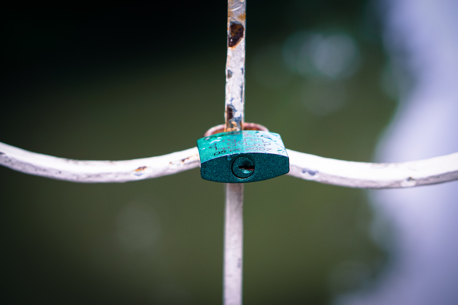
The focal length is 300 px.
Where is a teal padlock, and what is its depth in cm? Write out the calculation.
Position in the image: (242, 157)
Edge pixels: (200, 157), (287, 156)
Apparent size = √((287 - 200)² + (157 - 156)²) = 87 px
Real size ≈ 3.5 cm
Depth = focal length × real size / apparent size = 300 × 3.5 / 87 = 12.1 cm
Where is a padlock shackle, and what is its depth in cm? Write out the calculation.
Position in the image: (245, 128)
Edge pixels: (205, 132), (266, 127)
Apparent size = √((266 - 205)² + (132 - 127)²) = 61 px
Real size ≈ 3.2 cm
Depth = focal length × real size / apparent size = 300 × 3.2 / 61 = 15.7 cm
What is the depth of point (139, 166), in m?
0.145
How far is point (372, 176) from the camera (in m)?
0.146
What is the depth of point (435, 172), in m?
0.145
